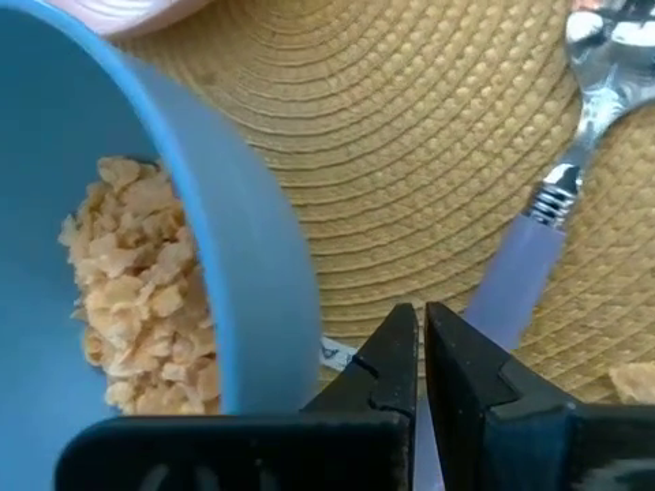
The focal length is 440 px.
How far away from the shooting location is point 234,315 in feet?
0.235

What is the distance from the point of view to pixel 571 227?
102mm

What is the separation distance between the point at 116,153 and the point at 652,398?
0.561 ft

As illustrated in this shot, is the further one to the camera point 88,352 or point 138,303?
point 88,352

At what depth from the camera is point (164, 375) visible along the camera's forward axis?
140 millimetres

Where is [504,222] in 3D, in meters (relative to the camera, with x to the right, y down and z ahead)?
(0.046, -0.006, 0.111)

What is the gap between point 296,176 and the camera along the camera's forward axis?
0.144 meters

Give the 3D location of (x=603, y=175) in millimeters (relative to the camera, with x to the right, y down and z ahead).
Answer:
(66, -17, 98)

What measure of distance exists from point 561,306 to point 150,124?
0.322ft

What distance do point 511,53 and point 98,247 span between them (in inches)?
5.19

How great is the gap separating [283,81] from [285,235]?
68 millimetres

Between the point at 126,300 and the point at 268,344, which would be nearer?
the point at 268,344

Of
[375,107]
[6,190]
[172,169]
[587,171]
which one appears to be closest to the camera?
[172,169]

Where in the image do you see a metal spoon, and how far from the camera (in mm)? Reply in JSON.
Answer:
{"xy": [642, 42], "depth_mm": 88}

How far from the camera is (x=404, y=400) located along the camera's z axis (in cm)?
6.1

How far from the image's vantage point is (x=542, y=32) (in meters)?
0.103

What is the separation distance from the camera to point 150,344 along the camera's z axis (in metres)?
0.141

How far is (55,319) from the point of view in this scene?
173mm
